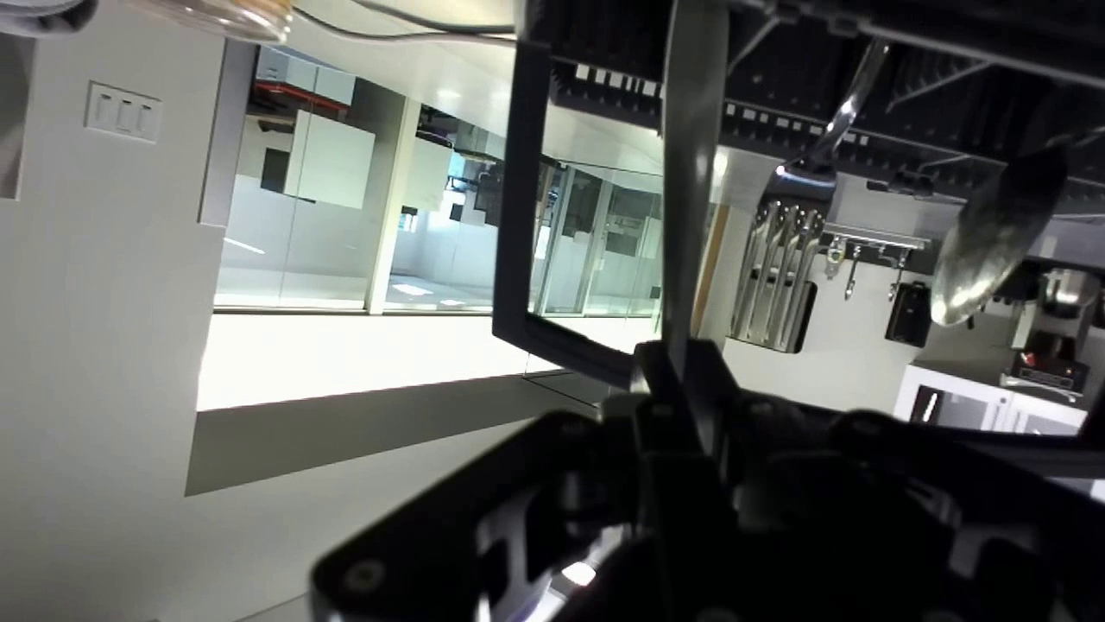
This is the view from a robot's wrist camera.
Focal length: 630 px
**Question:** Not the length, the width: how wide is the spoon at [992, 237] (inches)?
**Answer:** roughly 1 in

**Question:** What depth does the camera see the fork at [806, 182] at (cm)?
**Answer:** 22 cm.

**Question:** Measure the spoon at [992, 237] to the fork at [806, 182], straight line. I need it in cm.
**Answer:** That's roughly 6 cm.

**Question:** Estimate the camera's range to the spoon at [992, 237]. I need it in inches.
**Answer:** Close to 7 in.

